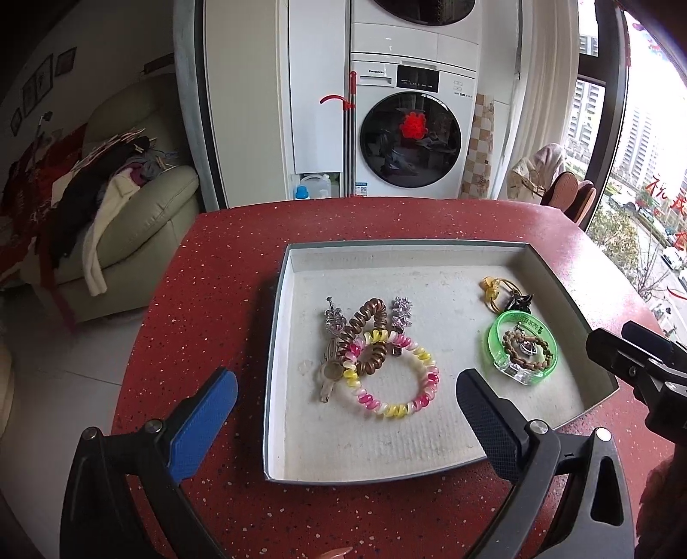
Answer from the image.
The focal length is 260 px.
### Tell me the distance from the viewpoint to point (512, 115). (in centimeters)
104.6 cm

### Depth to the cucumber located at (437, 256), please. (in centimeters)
Can't see any cucumber

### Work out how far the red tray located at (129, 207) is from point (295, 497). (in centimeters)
Not in this picture

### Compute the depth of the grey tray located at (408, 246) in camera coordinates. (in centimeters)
26.7 cm

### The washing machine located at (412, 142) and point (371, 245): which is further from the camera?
The washing machine located at (412, 142)

